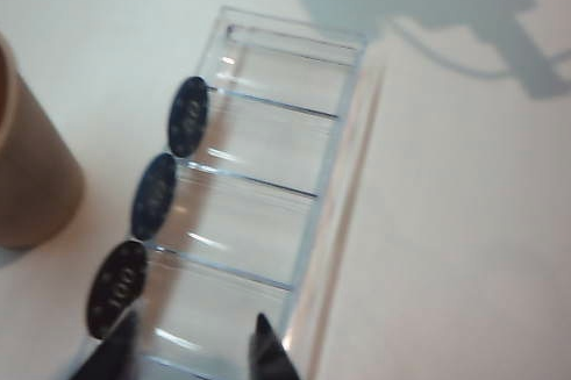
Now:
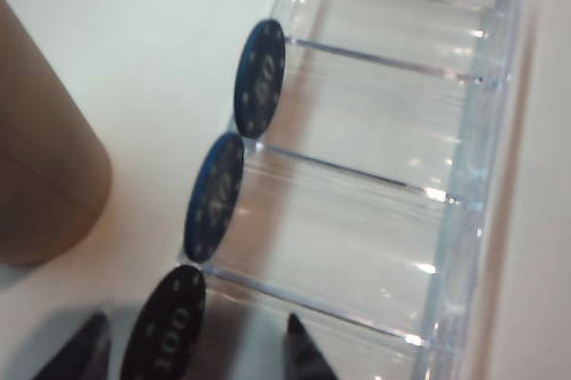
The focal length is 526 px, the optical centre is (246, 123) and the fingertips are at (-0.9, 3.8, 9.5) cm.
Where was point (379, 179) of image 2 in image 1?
[269, 184]
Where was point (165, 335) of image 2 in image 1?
[117, 285]
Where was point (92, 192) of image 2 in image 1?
[69, 193]
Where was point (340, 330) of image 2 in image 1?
[237, 284]
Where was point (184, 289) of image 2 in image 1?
[130, 256]
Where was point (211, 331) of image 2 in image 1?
[150, 288]
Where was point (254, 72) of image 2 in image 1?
[181, 112]
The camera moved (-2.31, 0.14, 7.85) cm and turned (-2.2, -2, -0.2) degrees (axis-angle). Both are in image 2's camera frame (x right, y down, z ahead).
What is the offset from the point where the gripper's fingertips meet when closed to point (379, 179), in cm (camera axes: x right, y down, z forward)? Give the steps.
Match in image 1: (269, 184)
Lens distortion: small
With the camera's turn undone = (269, 184) rotated by (2.2, 2, 0.2) degrees = (287, 164)
Shift in x = 287 - 379 = -92 px
Pixels from centre = 287 - 246 = 41 px
Depth = (focal length * move right - pixels from centre * move ahead) / shift = (526 * (-2.31) - 41 * 7.85) / (-92) = (-1215.06 - 321.85) / (-92) = -1536.91 / (-92) = 16.7 cm
Right of the camera = (x - centre x) * depth / focal length = (379 - 246) * 16.7 / 526 = 4.2 cm
Down from the camera = (y - centre y) * depth / focal length = (179 - 123) * 16.7 / 526 = 1.8 cm
From the fingertips = (right, down, depth) - fingertips = (4.2, 1.8, 16.7) - (-0.9, 3.8, 9.5) = (5.1, -2.0, 7.2) cm
If I closed now, would that point be between the fingertips? no
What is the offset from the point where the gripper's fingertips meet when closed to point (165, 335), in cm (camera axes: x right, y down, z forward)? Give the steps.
Match in image 1: (117, 285)
Lens distortion: small
With the camera's turn undone = (117, 285) rotated by (2.2, 2, 0.2) degrees = (137, 262)
Shift in y = 262 - 335 = -73 px
Pixels from centre = 262 - 123 = 139 px
Depth = (focal length * move down - pixels from centre * move ahead) / shift = (526 * 0.14 - 139 * 7.85) / (-73) = (73.64 - 1091.15) / (-73) = -1017.51 / (-73) = 13.9 cm
Right of the camera = (x - centre x) * depth / focal length = (165 - 246) * 13.9 / 526 = -2.1 cm
Down from the camera = (y - centre y) * depth / focal length = (335 - 123) * 13.9 / 526 = 5.6 cm
From the fingertips = (right, down, depth) - fingertips = (-2.1, 5.6, 13.9) - (-0.9, 3.8, 9.5) = (-1.2, 1.8, 4.4) cm
If I closed now, would that point be between the fingertips? no
